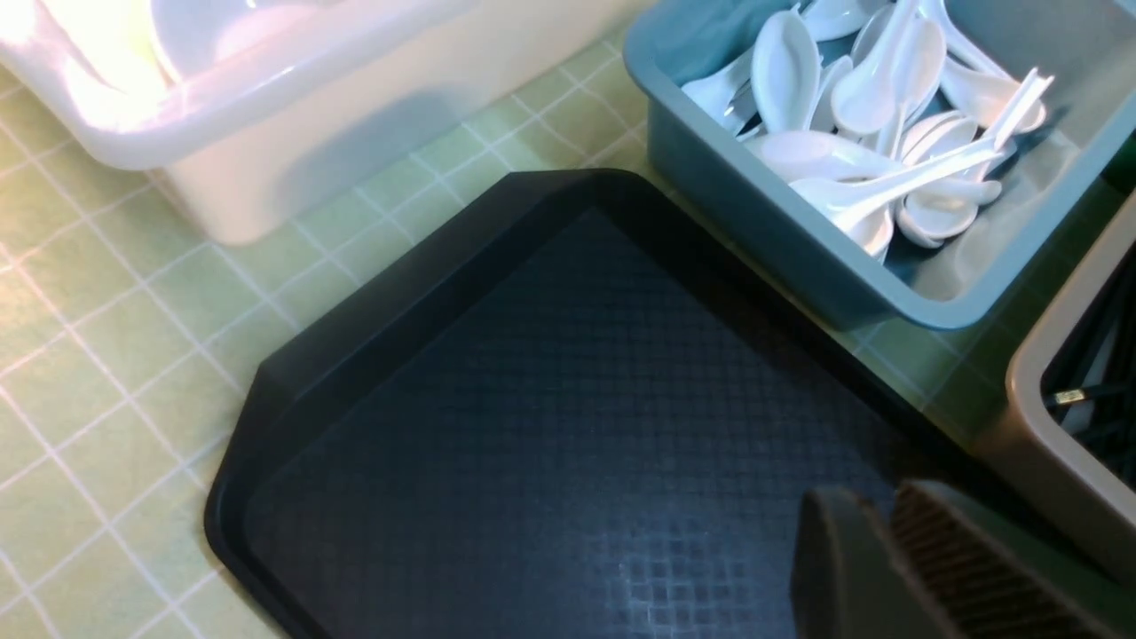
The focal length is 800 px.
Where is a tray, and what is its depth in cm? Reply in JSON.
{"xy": [538, 437], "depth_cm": 41.5}
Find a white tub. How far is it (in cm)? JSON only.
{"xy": [404, 81], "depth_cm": 41.4}
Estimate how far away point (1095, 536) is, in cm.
40.8
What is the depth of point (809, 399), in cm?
45.4
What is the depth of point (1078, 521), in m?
0.410
